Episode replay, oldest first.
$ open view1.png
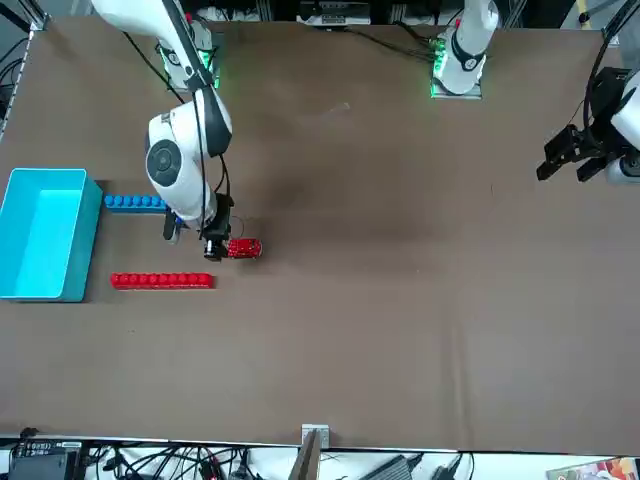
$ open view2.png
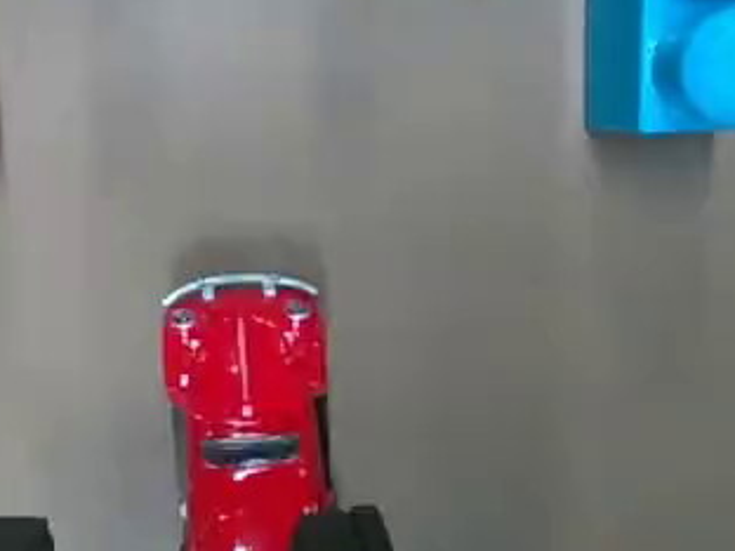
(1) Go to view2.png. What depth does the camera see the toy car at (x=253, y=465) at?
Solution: 23.8 cm.
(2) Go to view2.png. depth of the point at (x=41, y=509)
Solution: Somewhere near 27.0 cm.
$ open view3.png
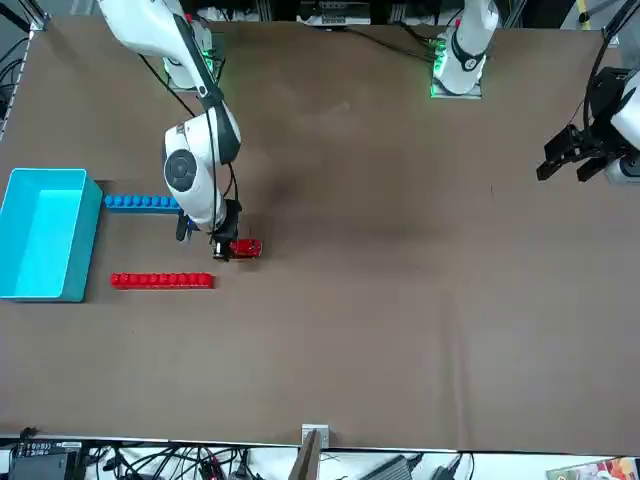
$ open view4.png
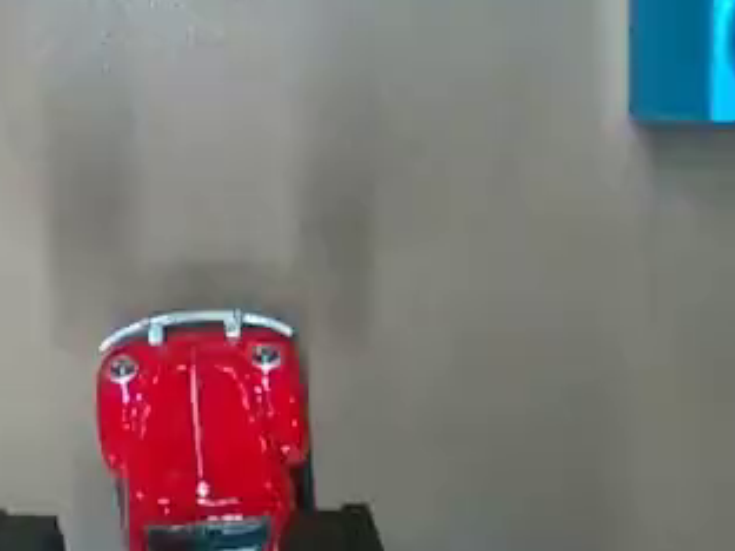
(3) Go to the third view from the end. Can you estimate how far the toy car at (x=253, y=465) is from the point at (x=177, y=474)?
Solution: My estimate is 4.5 cm.
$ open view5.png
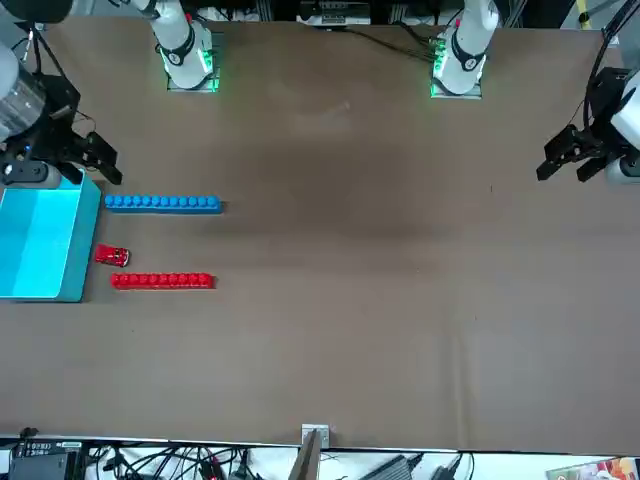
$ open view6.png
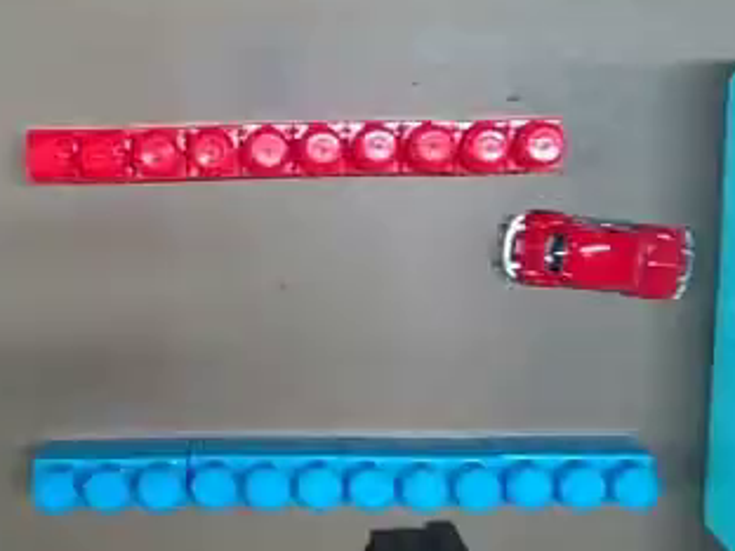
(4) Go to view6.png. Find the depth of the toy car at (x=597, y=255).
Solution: Depth: 57.1 cm.
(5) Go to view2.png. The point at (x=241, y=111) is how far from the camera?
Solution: Somewhere near 25.6 cm.
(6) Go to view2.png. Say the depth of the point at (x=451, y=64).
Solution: Somewhere near 26.2 cm.
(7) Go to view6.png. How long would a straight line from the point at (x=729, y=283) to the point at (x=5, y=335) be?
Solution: Straight line: 44.8 cm.
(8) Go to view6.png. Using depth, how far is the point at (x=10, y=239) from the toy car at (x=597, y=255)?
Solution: Just about 35.9 cm.
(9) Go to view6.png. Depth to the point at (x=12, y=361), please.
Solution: 55.7 cm.
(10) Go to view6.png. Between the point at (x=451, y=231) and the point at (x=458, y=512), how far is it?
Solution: Approximately 18.3 cm.
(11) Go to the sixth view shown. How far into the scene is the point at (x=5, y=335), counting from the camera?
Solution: Close to 55.4 cm.
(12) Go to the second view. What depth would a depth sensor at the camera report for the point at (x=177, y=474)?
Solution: Depth: 27.2 cm.
